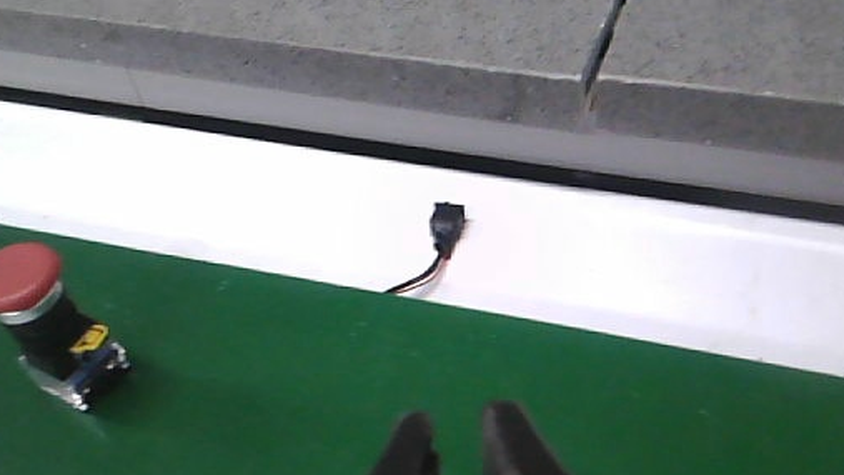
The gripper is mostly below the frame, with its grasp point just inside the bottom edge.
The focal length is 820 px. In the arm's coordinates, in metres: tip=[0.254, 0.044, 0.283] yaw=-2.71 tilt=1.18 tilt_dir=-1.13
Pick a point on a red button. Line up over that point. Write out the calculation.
Red button: pixel (14, 275)
Where the gripper would land: (472, 472)
Error right in the image ≈ -0.187 m
Error up in the image ≈ 0.177 m
Image right, in the arm's axes = (cos(yaw), sin(yaw)) = (cos(-2.71), sin(-2.71)) = (-0.908, -0.418)
Image up, in the arm's axes = (-sin(yaw), cos(yaw)) = (0.418, -0.908)
Move = error right × image right + error up × image up = -0.187 × (-0.908, -0.418) + 0.177 × (0.418, -0.908) = (0.244, -0.083) m
New position = tip + move = (0.254, 0.044) + (0.244, -0.083) = (0.498, -0.039) m
Length of the move = √(0.244² + (-0.083)²) = 0.258 m
Lined up before the move (within 0.02 m)? 0.258 ≥ 0.02, so no
